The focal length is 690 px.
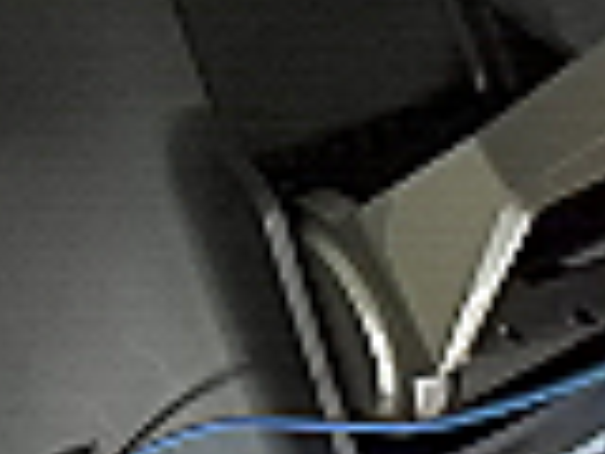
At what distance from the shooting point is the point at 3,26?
324mm

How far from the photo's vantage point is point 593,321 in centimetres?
28.1

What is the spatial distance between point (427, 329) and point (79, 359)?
0.566 feet

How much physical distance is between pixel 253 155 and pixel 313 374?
0.426ft

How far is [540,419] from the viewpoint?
0.419m

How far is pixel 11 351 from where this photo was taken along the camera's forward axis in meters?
0.333

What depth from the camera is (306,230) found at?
325mm

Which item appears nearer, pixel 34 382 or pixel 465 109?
pixel 34 382

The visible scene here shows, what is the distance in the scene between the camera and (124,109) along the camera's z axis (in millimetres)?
347

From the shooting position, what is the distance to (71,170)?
0.339 meters

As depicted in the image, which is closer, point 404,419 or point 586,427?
point 404,419

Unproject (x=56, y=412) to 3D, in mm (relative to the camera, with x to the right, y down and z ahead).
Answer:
(-125, 95, 342)

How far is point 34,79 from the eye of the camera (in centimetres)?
33.1

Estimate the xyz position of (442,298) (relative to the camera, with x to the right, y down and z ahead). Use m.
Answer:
(0.057, 0.029, 0.300)

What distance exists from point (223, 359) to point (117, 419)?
0.207 feet

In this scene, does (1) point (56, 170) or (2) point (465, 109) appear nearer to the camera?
(1) point (56, 170)

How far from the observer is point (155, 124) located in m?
0.352

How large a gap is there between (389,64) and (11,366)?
0.929 feet

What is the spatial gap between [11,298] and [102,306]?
4.6 cm

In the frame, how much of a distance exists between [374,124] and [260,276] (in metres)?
0.126

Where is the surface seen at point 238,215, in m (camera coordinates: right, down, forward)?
(-0.035, -0.006, 0.365)
